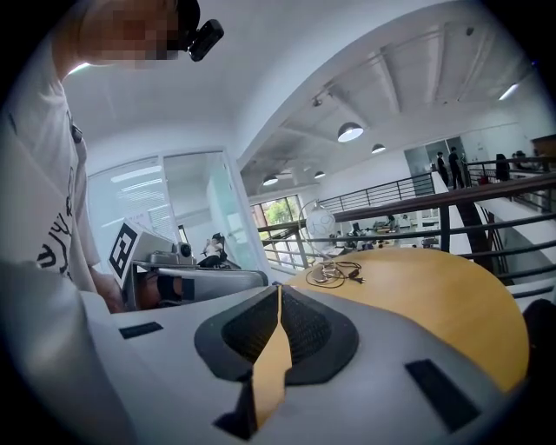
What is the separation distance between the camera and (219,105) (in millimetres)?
1664

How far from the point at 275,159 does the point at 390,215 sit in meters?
4.334

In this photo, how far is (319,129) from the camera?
3.606 m

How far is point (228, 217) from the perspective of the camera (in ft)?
7.480

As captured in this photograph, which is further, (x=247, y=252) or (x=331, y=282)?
(x=247, y=252)

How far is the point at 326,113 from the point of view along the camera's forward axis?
2.896 metres

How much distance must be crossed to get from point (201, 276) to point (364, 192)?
611.3cm

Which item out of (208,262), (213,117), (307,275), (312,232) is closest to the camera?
(312,232)

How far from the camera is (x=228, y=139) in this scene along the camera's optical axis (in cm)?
179.9

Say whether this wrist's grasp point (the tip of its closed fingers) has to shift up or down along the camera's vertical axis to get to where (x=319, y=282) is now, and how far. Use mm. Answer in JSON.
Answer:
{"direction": "down", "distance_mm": 253}

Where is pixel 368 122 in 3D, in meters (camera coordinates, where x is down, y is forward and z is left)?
(-3.495, 3.402, -3.152)

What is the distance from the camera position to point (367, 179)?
4.632 m

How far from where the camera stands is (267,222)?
5.214 meters

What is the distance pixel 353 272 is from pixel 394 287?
0.676 feet

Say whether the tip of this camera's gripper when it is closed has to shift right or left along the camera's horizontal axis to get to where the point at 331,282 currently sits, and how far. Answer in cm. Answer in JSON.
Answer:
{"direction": "right", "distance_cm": 26.5}

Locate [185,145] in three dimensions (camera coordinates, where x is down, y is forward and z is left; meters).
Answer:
(-1.043, 1.425, 1.275)

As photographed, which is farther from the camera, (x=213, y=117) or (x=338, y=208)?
(x=338, y=208)

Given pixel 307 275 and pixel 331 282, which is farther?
pixel 307 275

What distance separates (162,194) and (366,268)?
2.071 meters

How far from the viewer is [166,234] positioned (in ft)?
4.154

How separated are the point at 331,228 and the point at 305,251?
107.1 cm

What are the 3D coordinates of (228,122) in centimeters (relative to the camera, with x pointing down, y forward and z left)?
(-163.6, 177.3, 83.2)

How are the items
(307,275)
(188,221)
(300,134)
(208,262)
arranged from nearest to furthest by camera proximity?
(307,275), (208,262), (188,221), (300,134)

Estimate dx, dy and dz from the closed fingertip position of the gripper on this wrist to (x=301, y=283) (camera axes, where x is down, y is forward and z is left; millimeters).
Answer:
(277, 549, -130)

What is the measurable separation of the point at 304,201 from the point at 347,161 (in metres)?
2.508

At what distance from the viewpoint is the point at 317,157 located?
5.084 metres

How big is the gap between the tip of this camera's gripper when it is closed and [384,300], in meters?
0.515
